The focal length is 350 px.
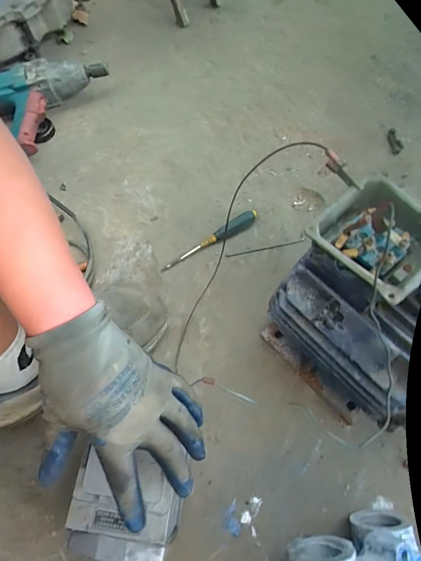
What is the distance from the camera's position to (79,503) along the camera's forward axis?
34.4 cm

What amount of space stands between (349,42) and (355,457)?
0.862 meters

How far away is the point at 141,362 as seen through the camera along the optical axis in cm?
32.5

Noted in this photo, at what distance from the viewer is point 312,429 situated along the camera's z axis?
47.5 cm

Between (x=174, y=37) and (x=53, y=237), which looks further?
(x=174, y=37)

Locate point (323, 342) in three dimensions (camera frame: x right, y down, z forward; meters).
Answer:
(0.126, 0.068, 0.384)

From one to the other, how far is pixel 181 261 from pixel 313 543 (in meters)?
0.410

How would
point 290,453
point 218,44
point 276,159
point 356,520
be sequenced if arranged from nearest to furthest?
point 356,520 < point 290,453 < point 276,159 < point 218,44

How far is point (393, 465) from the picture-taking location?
456mm

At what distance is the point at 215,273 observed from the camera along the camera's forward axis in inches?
22.64

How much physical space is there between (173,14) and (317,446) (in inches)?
43.20

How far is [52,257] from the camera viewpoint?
0.950 feet

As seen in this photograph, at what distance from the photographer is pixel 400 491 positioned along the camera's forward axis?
44.6 centimetres

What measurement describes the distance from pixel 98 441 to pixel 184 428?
0.076 meters

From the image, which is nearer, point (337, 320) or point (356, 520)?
point (337, 320)

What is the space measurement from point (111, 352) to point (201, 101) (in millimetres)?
645

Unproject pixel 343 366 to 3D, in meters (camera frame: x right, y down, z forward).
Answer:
(0.145, 0.094, 0.378)

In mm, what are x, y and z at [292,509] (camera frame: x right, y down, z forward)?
(105, 295, 445)

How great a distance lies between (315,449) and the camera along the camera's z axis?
1.536 feet

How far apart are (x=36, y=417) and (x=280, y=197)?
1.740ft

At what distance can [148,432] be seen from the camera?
0.975 feet

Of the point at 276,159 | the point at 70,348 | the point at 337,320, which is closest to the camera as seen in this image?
the point at 70,348
